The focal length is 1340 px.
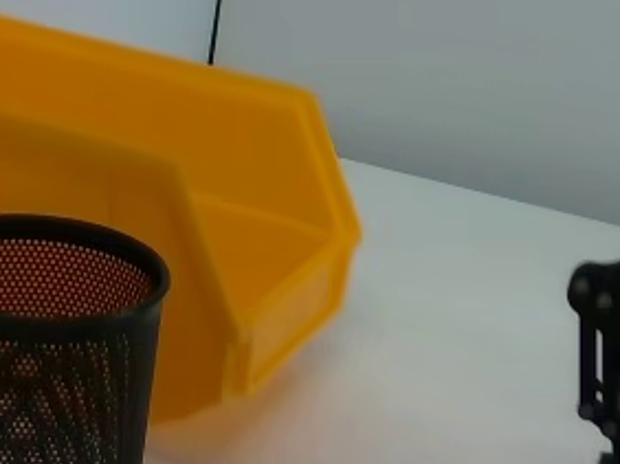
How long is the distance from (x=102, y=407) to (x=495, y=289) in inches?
15.06

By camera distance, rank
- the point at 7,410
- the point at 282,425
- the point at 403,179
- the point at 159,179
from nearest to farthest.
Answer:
1. the point at 7,410
2. the point at 159,179
3. the point at 282,425
4. the point at 403,179

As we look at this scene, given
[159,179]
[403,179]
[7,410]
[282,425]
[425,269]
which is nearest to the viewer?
[7,410]

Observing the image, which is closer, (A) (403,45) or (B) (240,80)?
(B) (240,80)

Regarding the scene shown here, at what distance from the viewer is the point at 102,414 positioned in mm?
400

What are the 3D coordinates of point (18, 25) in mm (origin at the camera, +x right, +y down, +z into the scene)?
(-140, -99, 634)

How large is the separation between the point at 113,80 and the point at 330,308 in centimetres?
14.8

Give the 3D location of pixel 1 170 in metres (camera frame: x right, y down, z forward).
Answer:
(-0.118, -0.023, 0.508)

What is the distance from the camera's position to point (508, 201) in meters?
0.893

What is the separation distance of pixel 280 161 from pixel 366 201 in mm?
249

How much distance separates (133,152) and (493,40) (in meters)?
0.489

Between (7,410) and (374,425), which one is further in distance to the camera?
(374,425)

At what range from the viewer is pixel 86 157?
490mm

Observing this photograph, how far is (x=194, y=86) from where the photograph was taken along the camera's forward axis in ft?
1.998

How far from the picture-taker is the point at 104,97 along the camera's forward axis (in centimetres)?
62.7

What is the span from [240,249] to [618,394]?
0.718ft

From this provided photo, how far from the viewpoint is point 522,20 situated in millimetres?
910

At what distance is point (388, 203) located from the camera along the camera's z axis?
2.792ft

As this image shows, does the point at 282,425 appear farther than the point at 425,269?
No

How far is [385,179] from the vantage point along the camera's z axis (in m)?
0.901

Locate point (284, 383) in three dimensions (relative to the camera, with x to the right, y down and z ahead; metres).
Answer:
(-0.011, 0.066, 0.594)

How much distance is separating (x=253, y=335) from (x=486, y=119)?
475mm

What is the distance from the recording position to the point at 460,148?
951 mm
